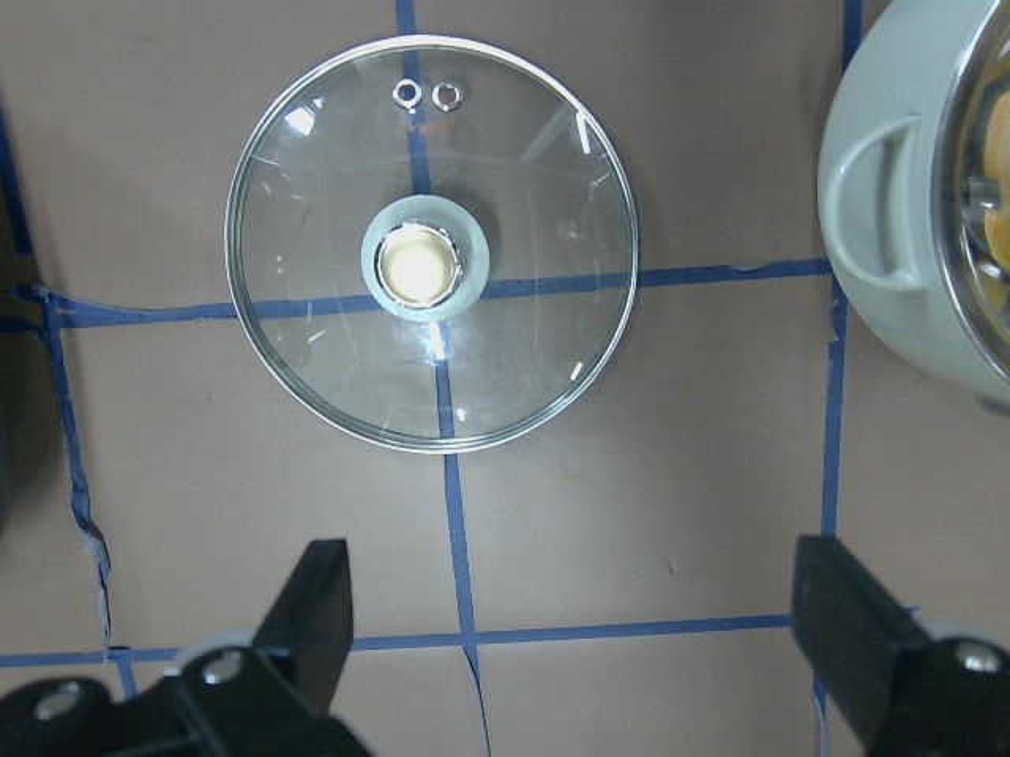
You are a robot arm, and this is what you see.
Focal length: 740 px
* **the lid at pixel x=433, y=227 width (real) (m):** 0.24
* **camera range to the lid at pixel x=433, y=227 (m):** 0.37
